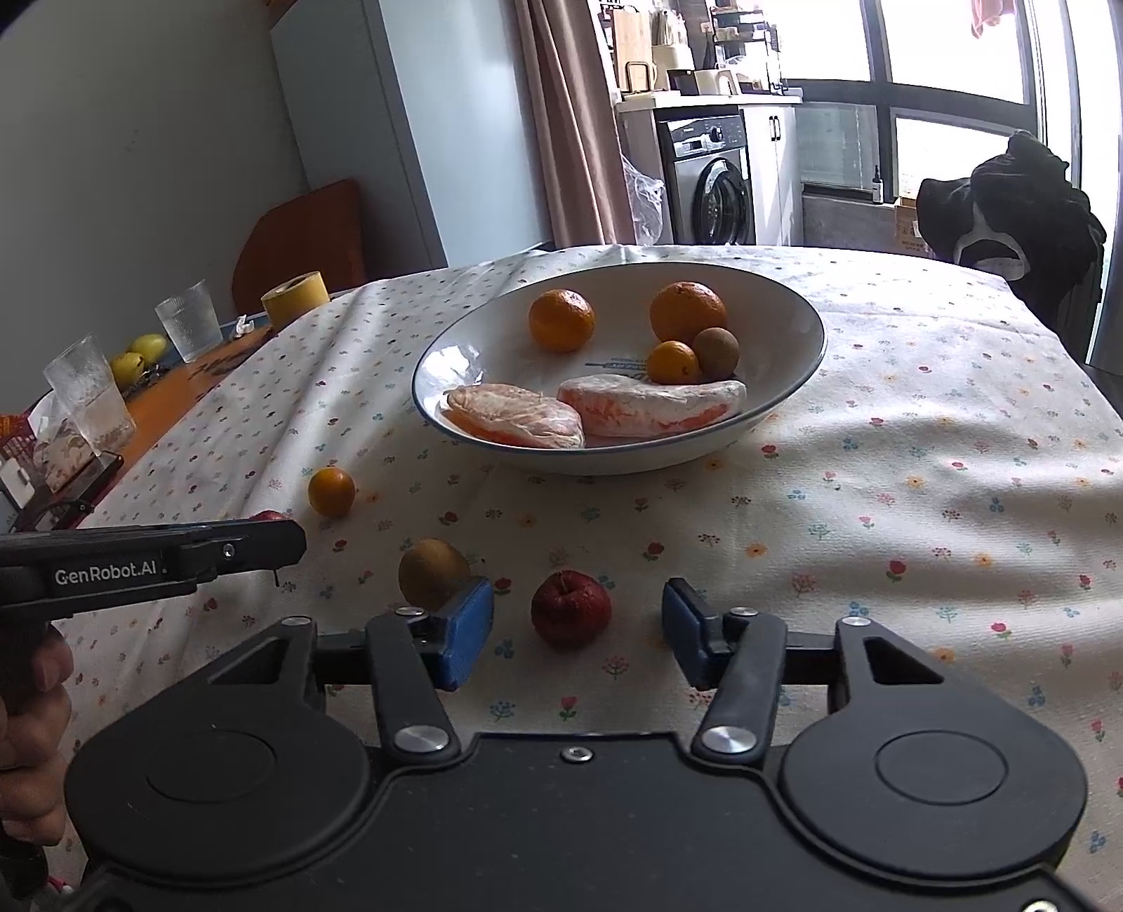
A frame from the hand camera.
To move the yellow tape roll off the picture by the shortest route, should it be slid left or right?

left

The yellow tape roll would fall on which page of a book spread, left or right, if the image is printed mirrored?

right

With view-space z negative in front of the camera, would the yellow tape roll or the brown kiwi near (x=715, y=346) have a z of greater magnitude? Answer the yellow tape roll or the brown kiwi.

the yellow tape roll

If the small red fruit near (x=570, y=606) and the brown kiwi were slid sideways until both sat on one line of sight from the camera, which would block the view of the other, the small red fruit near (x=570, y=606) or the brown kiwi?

the small red fruit

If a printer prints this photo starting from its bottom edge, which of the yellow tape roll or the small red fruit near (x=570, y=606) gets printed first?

the small red fruit

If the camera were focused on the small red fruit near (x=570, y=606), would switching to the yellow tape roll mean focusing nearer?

no

